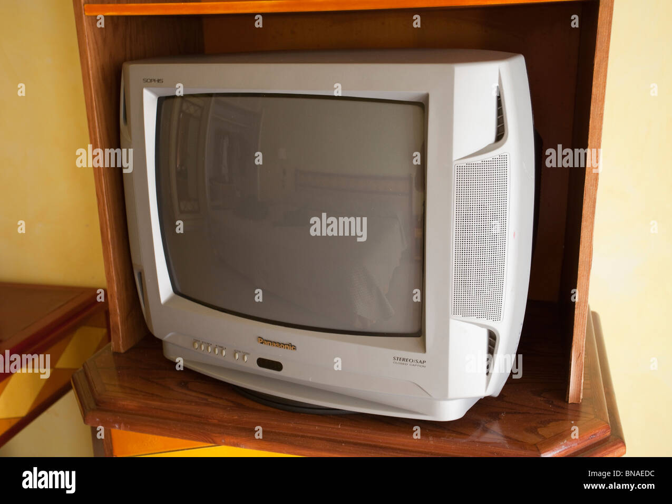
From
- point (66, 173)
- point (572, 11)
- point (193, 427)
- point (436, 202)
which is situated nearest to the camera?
point (436, 202)

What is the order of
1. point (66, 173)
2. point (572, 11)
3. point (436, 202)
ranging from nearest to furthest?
point (436, 202) < point (572, 11) < point (66, 173)

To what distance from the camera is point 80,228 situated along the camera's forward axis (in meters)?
1.59

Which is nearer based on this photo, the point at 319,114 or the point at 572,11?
the point at 319,114

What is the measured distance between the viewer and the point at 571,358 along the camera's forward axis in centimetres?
97

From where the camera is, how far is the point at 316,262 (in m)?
0.96

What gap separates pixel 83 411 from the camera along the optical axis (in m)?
1.07

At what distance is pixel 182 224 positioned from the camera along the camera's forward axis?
1.07m

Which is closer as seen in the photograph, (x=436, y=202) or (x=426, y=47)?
(x=436, y=202)

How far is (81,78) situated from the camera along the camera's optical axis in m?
1.48

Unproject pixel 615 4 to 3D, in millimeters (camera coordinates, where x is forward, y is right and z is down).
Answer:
(1206, 593, -524)

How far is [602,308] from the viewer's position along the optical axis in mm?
1396

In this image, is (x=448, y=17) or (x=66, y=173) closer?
(x=448, y=17)

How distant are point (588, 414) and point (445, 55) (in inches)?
25.4

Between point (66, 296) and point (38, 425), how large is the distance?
1.52 ft

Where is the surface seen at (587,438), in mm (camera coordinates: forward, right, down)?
(918, 406, 301)

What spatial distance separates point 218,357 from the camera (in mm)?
1076

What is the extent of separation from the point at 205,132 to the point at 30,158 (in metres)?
0.83

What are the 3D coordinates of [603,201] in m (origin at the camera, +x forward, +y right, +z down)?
(1.33, 0.63, -0.12)

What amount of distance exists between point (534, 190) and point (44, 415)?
1547mm

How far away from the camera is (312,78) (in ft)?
2.88

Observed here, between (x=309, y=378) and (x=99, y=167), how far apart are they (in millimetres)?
570

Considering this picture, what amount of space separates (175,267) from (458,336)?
56 cm
